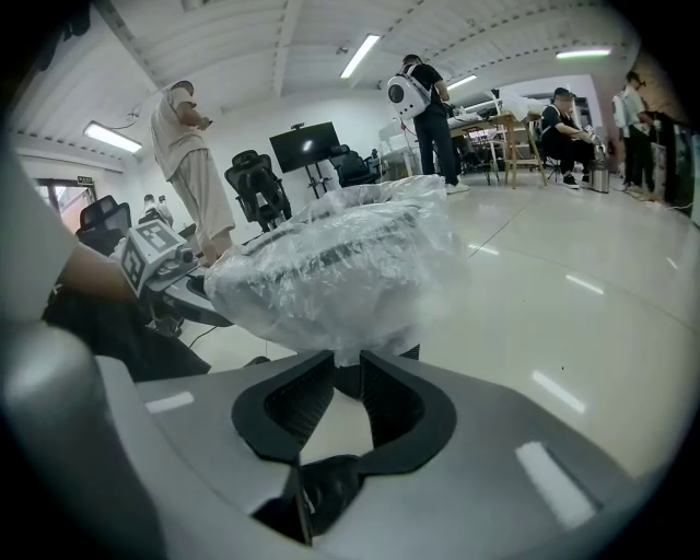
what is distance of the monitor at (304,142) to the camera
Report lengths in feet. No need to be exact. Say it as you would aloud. Eight feet.
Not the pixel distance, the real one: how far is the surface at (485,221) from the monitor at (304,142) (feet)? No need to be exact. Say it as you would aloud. Ten feet.
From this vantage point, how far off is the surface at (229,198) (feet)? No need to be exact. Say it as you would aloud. Eight feet.
